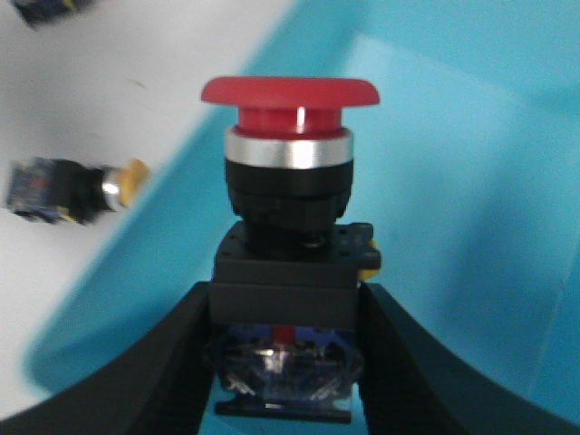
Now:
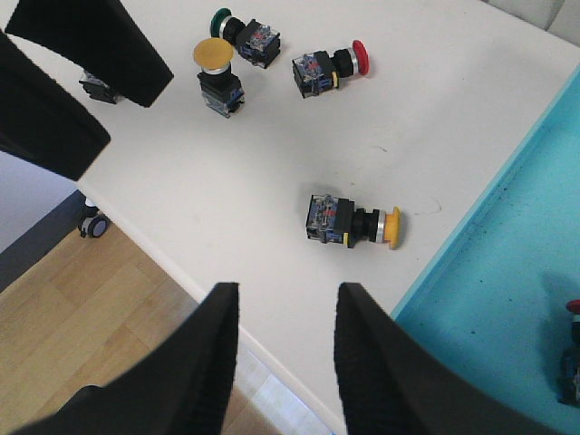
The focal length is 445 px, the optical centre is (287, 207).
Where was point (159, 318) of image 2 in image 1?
hidden
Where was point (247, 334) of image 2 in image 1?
out of view
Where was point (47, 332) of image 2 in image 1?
out of view
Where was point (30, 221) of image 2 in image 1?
out of view
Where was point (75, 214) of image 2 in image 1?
out of view
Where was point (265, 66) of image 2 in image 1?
out of view
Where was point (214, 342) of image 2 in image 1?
on the gripper
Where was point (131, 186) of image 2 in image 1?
out of view
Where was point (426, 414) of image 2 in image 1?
on the gripper
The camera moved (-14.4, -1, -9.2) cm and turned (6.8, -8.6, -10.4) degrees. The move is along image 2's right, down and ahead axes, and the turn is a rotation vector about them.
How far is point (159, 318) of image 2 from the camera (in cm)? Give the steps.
Same point in image 1: hidden, so can't triangulate
Depth ≈ 111.5 cm
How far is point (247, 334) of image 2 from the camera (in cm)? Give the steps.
Same point in image 1: out of view, so can't triangulate
Depth ≈ 37.9 cm
